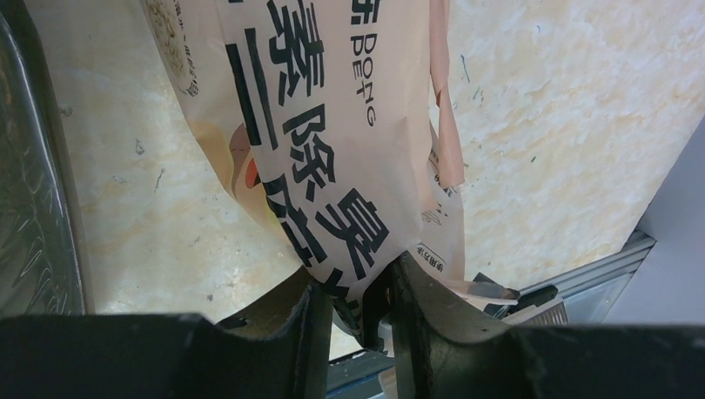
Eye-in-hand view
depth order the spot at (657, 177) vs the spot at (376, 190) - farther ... the spot at (657, 177)
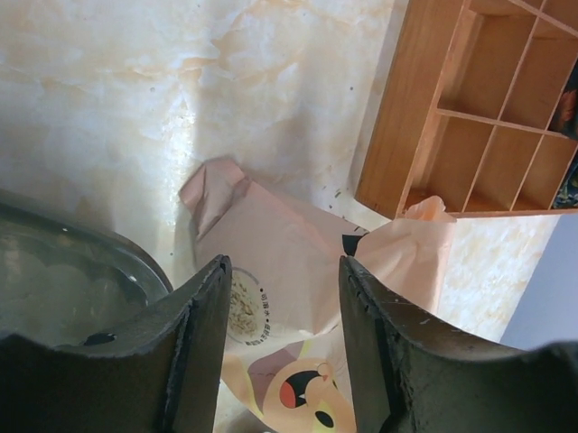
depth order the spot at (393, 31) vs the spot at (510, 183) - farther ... the spot at (510, 183)
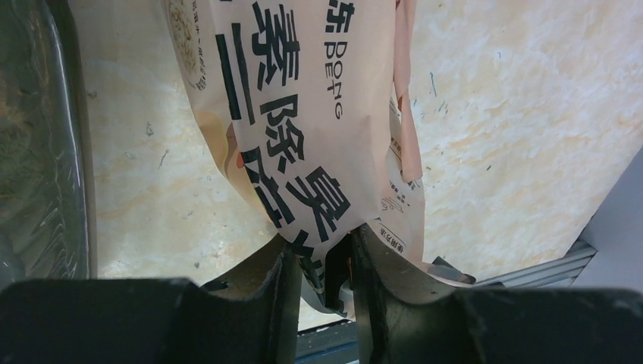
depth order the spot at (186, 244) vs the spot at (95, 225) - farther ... the spot at (186, 244)
